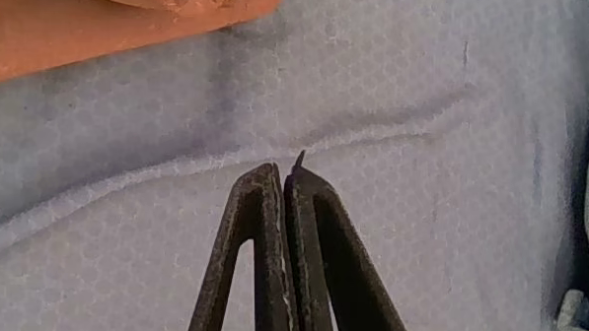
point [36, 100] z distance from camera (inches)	8.9
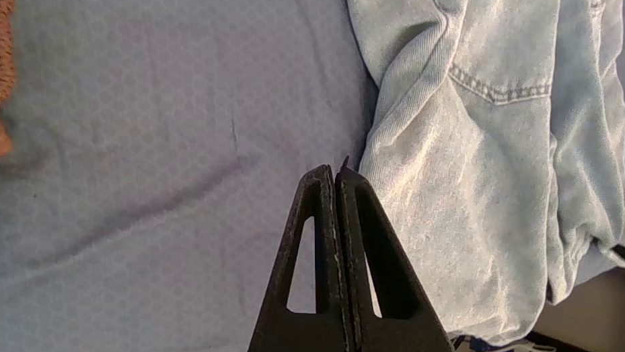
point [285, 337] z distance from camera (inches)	3.0
